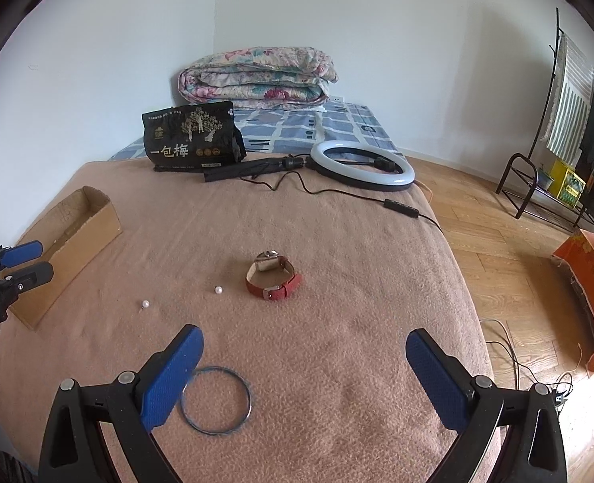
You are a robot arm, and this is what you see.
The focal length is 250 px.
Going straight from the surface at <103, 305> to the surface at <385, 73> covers 1713 millimetres.
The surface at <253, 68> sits 895 millimetres from the camera.
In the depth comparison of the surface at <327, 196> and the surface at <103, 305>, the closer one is the surface at <103, 305>.
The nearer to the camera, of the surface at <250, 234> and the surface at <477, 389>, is the surface at <477, 389>.
